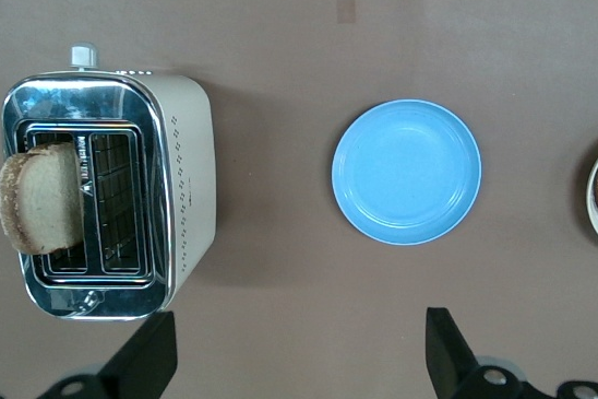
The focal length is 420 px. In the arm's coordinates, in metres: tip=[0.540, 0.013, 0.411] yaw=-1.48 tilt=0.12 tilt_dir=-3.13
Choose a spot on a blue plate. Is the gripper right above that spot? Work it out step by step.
Blue plate: pixel (406, 164)
Spot straight below the gripper: (325, 142)
Gap right in the image ≈ 0.110 m
Gap up in the image ≈ -0.032 m
Image right, in the arm's axes = (cos(yaw), sin(yaw)) = (cos(-1.48), sin(-1.48)) = (0.091, -0.996)
Image up, in the arm's axes = (-sin(yaw), cos(yaw)) = (0.996, 0.091)
Move = gap right × image right + gap up × image up = 0.110 × (0.091, -0.996) + (-0.032) × (0.996, 0.091) = (-0.022, -0.112) m
New position = tip + move = (0.540, 0.013) + (-0.022, -0.112) = (0.518, -0.099) m
Length of the move = √((-0.022)² + (-0.112)²) = 0.114 m
Lined up (within 0.02 m)? 0.114 ≥ 0.02, so no
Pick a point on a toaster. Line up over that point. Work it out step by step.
Toaster: pixel (136, 126)
Spot straight below the gripper: (325, 142)
Gap right in the image ≈ -0.169 m
Gap up in the image ≈ 0.049 m
Image right, in the arm's axes = (cos(yaw), sin(yaw)) = (cos(-1.48), sin(-1.48)) = (0.091, -0.996)
Image up, in the arm's axes = (-sin(yaw), cos(yaw)) = (0.996, 0.091)
Move = gap right × image right + gap up × image up = -0.169 × (0.091, -0.996) + 0.049 × (0.996, 0.091) = (0.033, 0.173) m
New position = tip + move = (0.540, 0.013) + (0.033, 0.173) = (0.573, 0.186) m
Length of the move = √(0.033² + 0.173²) = 0.176 m
Already lined up (within 0.02 m)? 0.176 ≥ 0.02, so no
